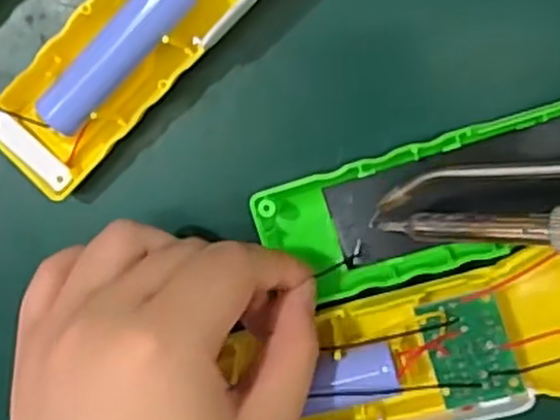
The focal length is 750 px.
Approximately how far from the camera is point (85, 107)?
0.811 ft

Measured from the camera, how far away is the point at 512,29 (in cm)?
53.8

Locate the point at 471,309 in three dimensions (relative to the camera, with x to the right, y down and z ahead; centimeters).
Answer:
(6.1, 3.1, 25.4)

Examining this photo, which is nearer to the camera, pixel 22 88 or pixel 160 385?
pixel 160 385

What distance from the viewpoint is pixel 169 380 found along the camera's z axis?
0.195 metres

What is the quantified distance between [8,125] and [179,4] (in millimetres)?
78

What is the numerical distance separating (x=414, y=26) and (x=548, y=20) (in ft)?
0.293

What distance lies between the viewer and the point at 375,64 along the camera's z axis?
55.2cm

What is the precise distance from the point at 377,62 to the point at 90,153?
327mm

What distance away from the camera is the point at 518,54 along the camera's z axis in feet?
1.751

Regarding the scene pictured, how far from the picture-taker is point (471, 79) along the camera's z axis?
1.773 ft

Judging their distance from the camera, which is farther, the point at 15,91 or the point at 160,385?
the point at 15,91

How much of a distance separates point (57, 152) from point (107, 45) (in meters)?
0.048

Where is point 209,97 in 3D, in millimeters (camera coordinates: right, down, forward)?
(-26, -41, 274)

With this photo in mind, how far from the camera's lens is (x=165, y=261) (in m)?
0.223

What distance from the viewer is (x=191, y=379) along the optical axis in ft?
0.652

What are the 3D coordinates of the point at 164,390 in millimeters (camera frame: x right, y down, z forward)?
(-30, 45, 194)

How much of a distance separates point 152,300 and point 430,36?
404 mm

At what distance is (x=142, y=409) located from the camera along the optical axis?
19.3 centimetres

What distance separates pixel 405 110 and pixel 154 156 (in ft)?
0.988
